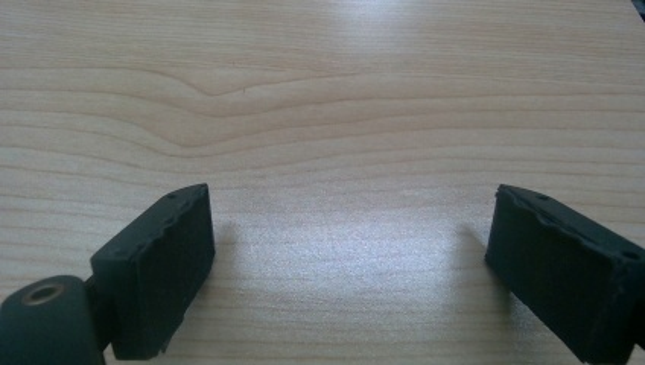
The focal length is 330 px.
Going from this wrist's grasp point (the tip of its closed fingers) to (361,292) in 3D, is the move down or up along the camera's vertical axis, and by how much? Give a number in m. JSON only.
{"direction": "down", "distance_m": 0.027}

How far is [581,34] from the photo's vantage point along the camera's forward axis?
15.4 cm

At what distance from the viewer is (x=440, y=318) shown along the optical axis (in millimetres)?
96

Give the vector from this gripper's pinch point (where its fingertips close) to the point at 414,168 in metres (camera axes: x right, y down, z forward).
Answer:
(0.025, -0.012, 0.008)

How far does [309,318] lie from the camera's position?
9.6cm

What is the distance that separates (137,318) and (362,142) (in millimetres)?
92

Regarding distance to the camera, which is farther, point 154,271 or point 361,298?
point 361,298

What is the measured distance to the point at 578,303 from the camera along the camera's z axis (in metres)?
0.06

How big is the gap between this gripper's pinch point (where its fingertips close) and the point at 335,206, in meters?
0.005

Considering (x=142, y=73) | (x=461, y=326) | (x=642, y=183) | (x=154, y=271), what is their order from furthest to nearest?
(x=142, y=73) → (x=642, y=183) → (x=461, y=326) → (x=154, y=271)

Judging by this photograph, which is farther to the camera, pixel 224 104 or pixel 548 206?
pixel 224 104

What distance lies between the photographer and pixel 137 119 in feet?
0.43

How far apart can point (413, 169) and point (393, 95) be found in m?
0.04

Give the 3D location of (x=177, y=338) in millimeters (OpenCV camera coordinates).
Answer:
(-41, 45, 94)

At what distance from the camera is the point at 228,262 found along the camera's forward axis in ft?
0.34

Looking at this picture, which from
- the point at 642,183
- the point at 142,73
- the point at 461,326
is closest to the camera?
the point at 461,326

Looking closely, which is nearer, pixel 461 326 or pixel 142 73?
pixel 461 326

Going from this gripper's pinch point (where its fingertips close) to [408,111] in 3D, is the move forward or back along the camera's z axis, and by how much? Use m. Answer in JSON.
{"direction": "forward", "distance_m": 0.020}

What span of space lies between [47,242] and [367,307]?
0.10 m

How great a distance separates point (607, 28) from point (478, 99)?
3.32 inches

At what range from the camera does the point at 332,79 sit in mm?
140

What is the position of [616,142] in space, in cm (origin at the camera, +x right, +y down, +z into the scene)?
(11.2, -1.5, 12.5)

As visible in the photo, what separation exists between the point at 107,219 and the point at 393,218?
0.10 metres

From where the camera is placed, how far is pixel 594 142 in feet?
0.41

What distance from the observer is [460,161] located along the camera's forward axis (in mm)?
121

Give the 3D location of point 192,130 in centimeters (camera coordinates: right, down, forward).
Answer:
(-5.0, -2.0, 12.8)

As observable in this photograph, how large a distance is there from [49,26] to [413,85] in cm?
17.2
